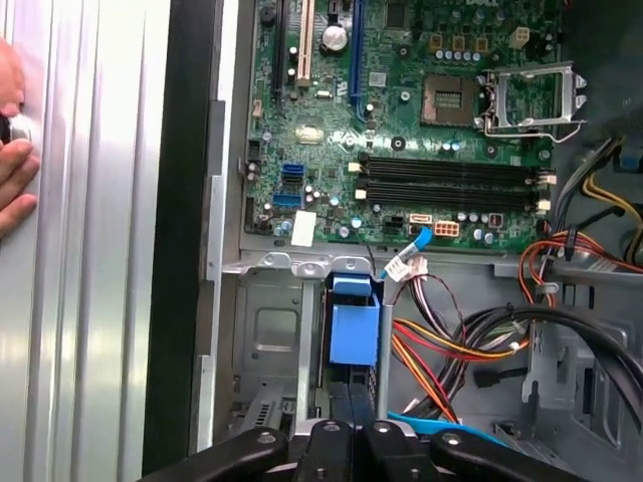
Give the depth of the point at (106, 16) relative to the camera. Measure in cm. No need to be exact. Just the number.
Answer:
34
Estimate the distance from the camera to the point at (477, 261). Measure in cm. No need to be exact. Just the number.
Answer:
33
Give the depth of the point at (135, 284) relative to the camera. Measure in cm. No need to be exact. Just the number.
Answer:
34
As seen in the photo, which lies farther from the camera: the point at (250, 457) or the point at (22, 153)?
Answer:
point at (22, 153)
Quick check: how far is the point at (106, 16) from the point at (135, 284), in cm? No need to be exact. Just the number.
Answer:
23
How far is the point at (401, 200) from where the picture was taken, in cm? No need to be exact. Just the number.
Answer:
31
